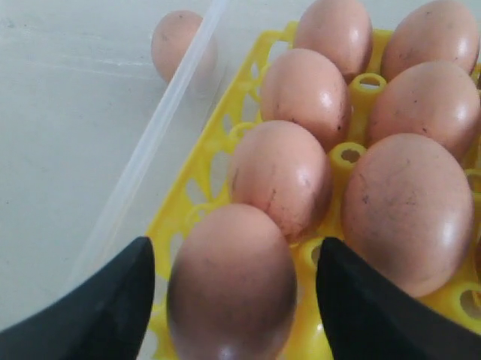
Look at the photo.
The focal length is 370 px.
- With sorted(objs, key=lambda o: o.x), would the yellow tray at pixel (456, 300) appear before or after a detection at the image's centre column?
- after
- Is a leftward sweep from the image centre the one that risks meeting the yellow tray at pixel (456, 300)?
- no
